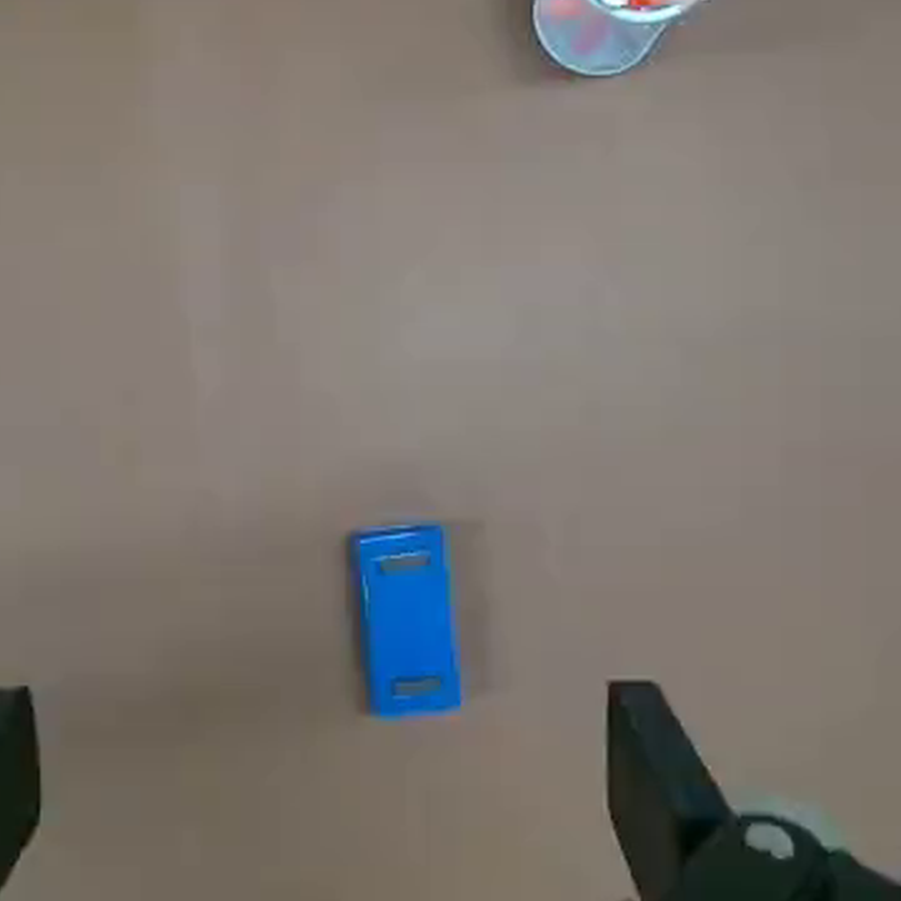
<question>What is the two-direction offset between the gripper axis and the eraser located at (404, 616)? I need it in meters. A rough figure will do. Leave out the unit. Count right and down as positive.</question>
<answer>(0.02, 0.15)</answer>
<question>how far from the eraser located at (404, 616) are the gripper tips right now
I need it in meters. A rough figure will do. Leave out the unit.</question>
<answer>0.43</answer>
